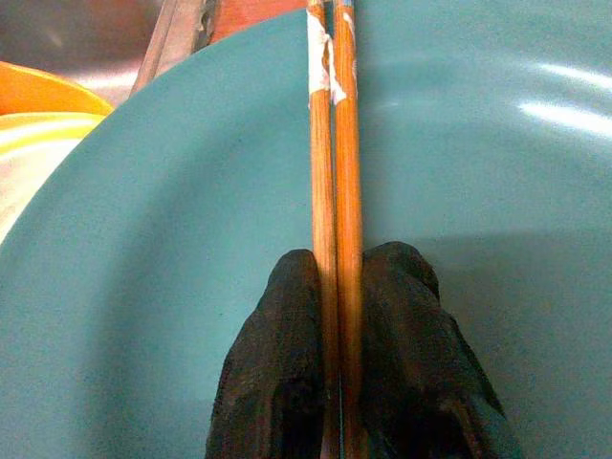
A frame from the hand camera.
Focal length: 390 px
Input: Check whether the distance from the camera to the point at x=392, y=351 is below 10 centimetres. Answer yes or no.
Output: Yes.
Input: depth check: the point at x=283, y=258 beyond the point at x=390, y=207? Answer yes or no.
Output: No.
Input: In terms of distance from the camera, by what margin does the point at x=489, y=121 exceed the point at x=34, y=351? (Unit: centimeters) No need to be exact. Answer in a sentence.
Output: I'd say 3 centimetres.
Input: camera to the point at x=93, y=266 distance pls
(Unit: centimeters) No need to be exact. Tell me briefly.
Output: Roughly 10 centimetres.
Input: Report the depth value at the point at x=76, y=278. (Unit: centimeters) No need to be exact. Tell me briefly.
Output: Depth: 10 centimetres.
